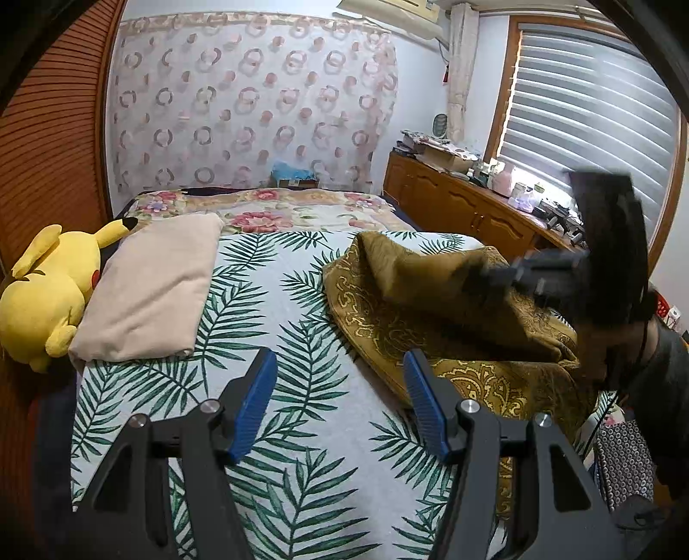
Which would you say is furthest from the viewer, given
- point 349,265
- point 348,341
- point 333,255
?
point 333,255

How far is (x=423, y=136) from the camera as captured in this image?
5.899ft

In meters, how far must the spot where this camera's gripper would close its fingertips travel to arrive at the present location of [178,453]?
0.090

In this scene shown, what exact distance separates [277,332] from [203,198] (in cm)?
123.4

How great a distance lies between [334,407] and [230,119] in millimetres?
2048

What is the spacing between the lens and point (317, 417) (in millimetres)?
186

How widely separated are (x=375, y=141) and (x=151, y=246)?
7.227ft

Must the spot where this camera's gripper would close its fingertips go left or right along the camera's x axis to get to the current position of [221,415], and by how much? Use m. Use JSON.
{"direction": "left", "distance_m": 0.037}

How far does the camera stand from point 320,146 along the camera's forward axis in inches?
75.93

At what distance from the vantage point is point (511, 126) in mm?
1466

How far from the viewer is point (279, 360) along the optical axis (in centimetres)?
22.3

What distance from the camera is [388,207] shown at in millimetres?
1507

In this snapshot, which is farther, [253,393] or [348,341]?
[348,341]

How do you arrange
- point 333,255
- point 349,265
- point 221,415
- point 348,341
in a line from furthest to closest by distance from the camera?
point 333,255
point 349,265
point 348,341
point 221,415

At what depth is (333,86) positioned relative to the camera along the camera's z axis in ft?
5.396

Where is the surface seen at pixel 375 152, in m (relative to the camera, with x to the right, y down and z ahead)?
(0.297, -1.195, 2.151)

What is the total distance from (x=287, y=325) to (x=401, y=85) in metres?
2.429

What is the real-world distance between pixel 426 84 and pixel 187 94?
6.655 ft

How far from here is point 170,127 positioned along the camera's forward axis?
1359 millimetres

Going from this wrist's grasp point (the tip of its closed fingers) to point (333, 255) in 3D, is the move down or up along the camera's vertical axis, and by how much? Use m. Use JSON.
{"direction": "up", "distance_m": 0.079}

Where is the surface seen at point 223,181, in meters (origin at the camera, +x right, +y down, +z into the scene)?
(-0.927, -0.812, 1.798)

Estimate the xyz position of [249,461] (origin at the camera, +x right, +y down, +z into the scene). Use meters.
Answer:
(-0.064, 0.121, 0.146)

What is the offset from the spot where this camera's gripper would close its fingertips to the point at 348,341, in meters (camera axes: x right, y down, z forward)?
(0.006, 0.020, 0.125)

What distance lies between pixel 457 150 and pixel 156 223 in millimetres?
2049

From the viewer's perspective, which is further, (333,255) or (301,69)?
(301,69)

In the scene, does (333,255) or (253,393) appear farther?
(333,255)

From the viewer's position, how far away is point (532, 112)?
1.249 meters
